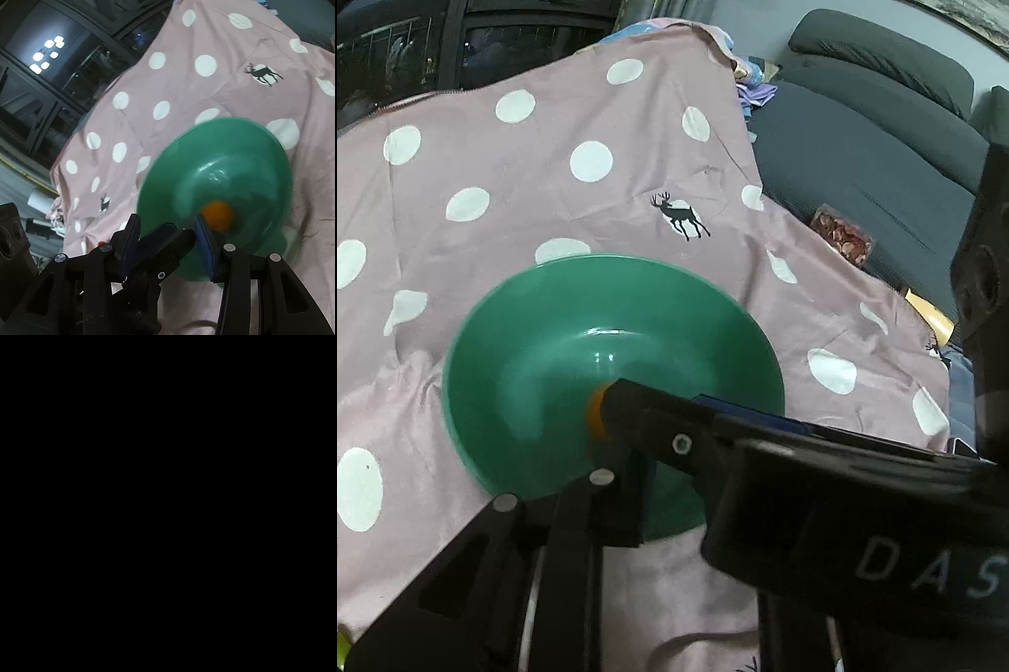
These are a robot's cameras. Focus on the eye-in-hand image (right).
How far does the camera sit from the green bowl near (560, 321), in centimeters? 24.9 cm
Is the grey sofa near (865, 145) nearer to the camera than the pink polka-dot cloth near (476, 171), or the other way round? the pink polka-dot cloth
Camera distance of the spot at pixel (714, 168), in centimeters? 48.4 cm
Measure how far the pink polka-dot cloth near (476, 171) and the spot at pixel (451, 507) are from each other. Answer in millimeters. 435 mm
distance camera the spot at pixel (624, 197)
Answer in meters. 0.439 m
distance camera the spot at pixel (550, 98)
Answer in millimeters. 386 mm
